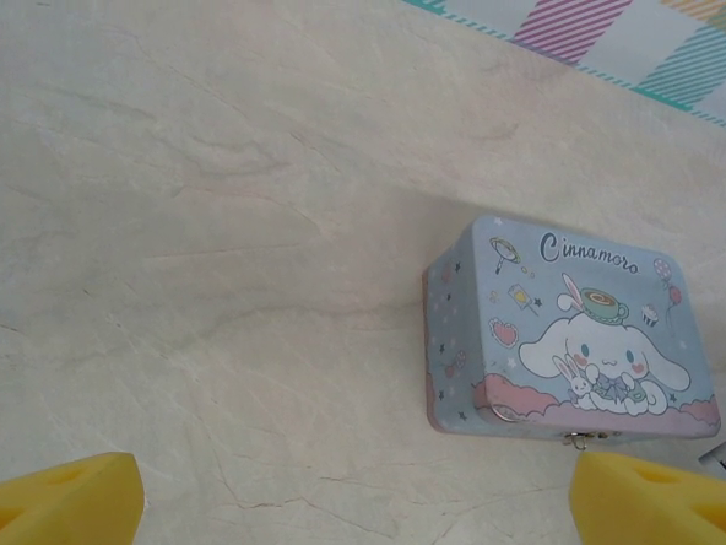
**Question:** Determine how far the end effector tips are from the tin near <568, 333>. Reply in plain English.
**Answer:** It measures 23.5 cm.

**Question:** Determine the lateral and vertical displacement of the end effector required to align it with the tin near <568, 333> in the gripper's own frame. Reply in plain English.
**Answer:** You'd move 13.0 cm right and 7.4 cm down.

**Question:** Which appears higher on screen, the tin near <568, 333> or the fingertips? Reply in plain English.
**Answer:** The tin near <568, 333> is higher in the photo.

